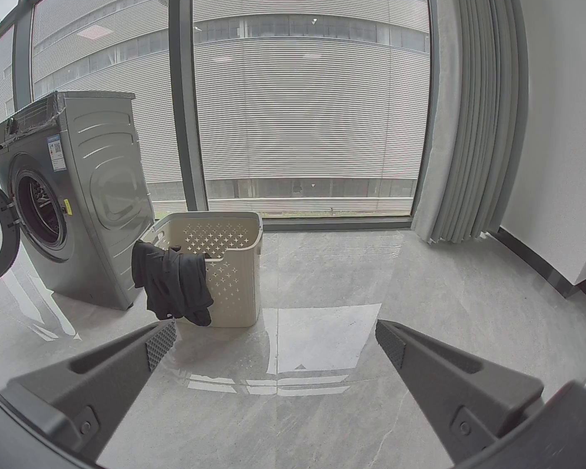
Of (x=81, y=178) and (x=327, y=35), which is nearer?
(x=81, y=178)

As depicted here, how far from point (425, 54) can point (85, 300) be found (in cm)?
228.2

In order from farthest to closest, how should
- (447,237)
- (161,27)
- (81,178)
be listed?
(447,237) → (161,27) → (81,178)

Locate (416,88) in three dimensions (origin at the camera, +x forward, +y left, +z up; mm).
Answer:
(1064, -794, 877)

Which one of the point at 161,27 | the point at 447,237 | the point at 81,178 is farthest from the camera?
the point at 447,237

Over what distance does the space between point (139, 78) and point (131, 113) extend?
513 mm

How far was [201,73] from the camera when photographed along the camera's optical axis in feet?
3.072

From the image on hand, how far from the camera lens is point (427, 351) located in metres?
0.071

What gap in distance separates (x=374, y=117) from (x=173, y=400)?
1.599 meters

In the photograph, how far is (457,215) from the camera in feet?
3.747

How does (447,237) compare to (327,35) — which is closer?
(327,35)

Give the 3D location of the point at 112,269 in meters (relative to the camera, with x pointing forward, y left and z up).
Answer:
(0.637, 0.663, -0.149)

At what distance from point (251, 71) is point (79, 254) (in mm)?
1204

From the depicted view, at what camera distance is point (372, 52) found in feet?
3.110

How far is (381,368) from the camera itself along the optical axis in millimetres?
615

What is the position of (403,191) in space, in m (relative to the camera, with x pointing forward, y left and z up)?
(1.422, -0.784, 0.288)

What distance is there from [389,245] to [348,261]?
1.093 feet

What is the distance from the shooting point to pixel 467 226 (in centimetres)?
119.5

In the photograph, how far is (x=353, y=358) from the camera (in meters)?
0.655

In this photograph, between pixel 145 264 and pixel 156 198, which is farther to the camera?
pixel 156 198

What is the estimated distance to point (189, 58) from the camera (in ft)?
2.789

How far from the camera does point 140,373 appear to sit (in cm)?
6.6

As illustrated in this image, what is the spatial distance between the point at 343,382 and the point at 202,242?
703mm
